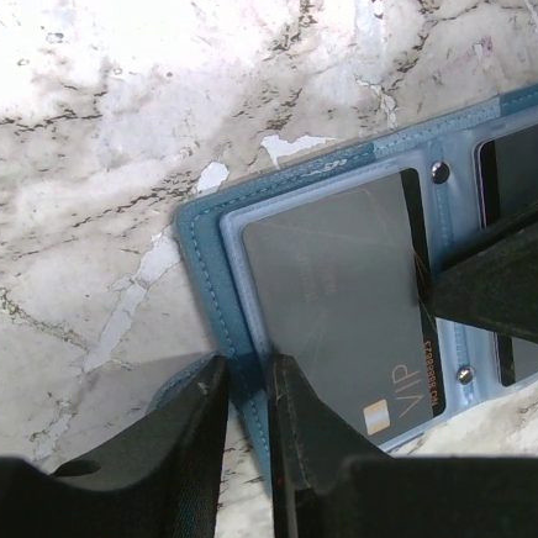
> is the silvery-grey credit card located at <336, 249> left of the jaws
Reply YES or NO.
NO.
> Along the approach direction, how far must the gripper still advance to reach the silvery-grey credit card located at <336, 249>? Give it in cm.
About 2.7 cm, forward only.
